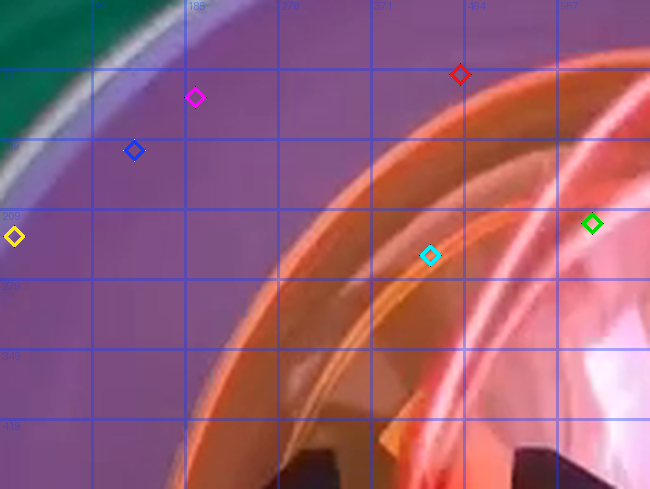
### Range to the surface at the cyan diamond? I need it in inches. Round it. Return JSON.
{"answer_in": 5}

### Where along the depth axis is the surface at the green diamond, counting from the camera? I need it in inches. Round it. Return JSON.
{"answer_in": 5}

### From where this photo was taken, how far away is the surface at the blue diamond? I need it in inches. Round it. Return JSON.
{"answer_in": 5}

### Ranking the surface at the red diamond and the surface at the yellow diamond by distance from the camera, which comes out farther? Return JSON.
{"answer": "surface at the red diamond"}

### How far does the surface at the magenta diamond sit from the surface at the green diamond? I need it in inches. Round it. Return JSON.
{"answer_in": 2}

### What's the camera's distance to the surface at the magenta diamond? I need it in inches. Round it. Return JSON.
{"answer_in": 5}

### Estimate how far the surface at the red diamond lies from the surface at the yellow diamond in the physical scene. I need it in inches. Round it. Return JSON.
{"answer_in": 2}

